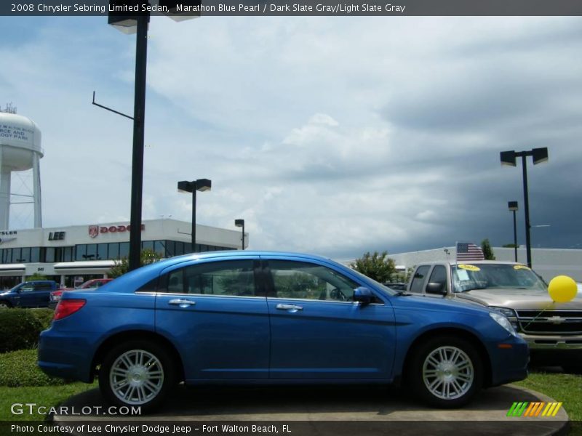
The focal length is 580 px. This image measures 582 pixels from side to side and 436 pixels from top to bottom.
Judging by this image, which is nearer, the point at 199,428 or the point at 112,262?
the point at 199,428

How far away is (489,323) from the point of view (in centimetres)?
596

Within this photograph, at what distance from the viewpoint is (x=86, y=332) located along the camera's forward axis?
5.64m

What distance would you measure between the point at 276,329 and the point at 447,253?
3715 cm

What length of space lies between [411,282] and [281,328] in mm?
6223

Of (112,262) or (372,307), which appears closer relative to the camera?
(372,307)

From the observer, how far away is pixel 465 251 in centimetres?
2208

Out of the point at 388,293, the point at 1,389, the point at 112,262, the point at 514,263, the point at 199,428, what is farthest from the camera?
the point at 112,262

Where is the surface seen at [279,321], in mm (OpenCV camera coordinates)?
(-112, 1030, 5770)

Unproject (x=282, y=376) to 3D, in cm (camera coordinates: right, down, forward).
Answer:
(-8, 156, 572)

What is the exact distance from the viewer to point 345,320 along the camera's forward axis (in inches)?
229

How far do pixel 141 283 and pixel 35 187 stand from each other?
6617 centimetres

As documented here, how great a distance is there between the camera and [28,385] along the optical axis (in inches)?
305

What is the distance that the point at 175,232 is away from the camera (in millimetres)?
50062

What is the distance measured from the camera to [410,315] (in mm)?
5883

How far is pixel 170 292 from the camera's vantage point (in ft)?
19.3

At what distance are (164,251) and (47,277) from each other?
1283 centimetres

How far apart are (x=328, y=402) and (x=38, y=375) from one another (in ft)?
13.9

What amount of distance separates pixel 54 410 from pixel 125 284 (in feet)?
4.64

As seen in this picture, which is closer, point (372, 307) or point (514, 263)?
point (372, 307)

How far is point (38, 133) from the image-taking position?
6562 cm

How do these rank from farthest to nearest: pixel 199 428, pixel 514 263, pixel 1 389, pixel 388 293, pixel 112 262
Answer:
pixel 112 262 → pixel 514 263 → pixel 1 389 → pixel 388 293 → pixel 199 428

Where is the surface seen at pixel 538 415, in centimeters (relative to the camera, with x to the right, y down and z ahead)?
(240, 192, 564)
